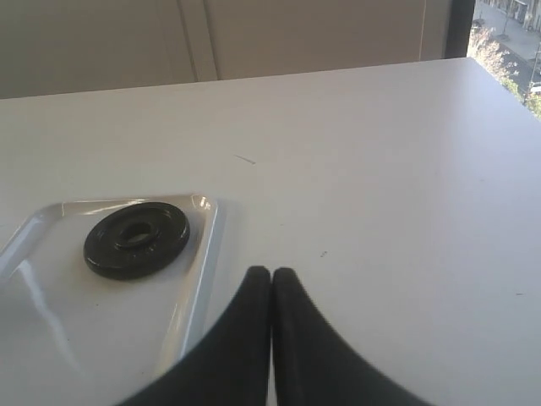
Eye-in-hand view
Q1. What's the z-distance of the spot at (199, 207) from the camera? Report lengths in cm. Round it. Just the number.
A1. 42

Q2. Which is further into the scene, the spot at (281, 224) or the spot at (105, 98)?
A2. spot at (105, 98)

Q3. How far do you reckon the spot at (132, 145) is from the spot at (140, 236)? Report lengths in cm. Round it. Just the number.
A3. 21

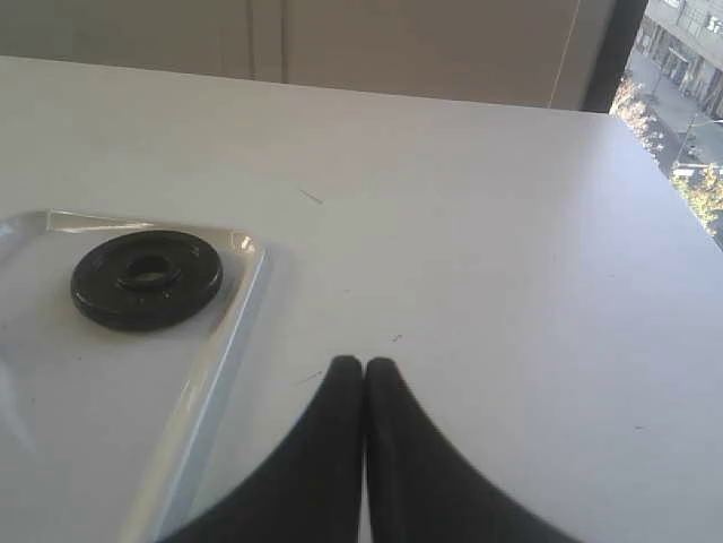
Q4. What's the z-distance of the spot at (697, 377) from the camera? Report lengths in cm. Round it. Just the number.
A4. 35

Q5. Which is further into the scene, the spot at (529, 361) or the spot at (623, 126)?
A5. spot at (623, 126)

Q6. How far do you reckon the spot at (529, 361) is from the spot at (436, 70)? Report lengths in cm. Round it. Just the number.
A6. 82

